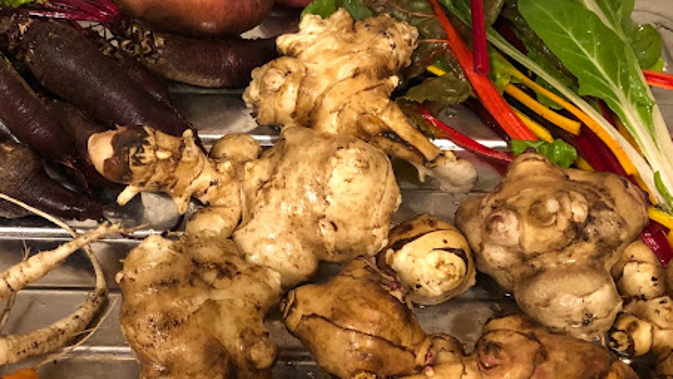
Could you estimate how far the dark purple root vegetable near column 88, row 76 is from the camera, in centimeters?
44.2 centimeters
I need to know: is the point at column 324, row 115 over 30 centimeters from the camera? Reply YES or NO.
YES
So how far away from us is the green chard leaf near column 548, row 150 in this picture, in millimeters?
447 millimeters
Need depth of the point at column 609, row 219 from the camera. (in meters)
0.396 meters
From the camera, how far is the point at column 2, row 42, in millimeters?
453 millimeters
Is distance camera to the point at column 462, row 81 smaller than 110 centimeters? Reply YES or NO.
YES
